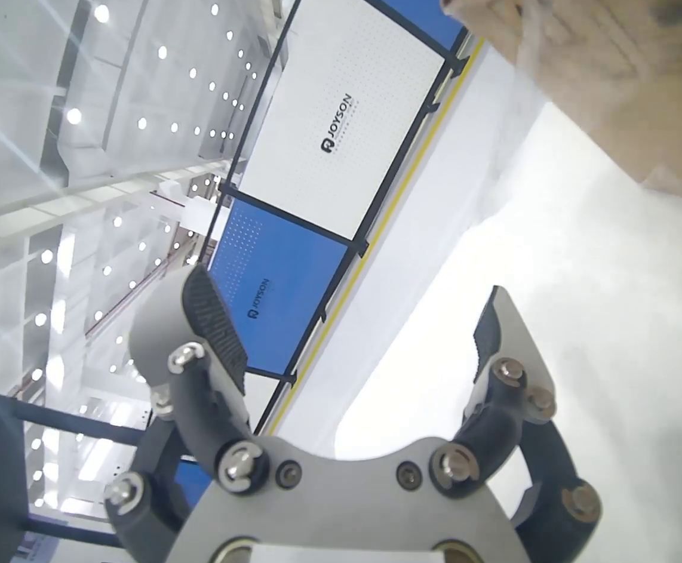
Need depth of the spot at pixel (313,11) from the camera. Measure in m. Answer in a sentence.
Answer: It's about 1.64 meters away.
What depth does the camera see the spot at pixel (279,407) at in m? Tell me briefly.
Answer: 2.75 meters.
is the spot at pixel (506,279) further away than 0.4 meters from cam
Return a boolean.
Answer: false
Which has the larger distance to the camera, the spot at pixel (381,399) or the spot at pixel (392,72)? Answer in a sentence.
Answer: I'd go with the spot at pixel (392,72).
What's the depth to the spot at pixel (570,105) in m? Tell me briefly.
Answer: Roughly 0.12 meters.
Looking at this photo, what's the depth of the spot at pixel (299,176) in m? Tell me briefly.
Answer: 2.00 meters, roughly.
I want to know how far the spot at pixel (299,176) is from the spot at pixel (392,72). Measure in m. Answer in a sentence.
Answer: It's about 0.92 meters.
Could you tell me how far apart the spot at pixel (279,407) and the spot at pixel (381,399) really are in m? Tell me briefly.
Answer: Best guess: 2.73 meters.
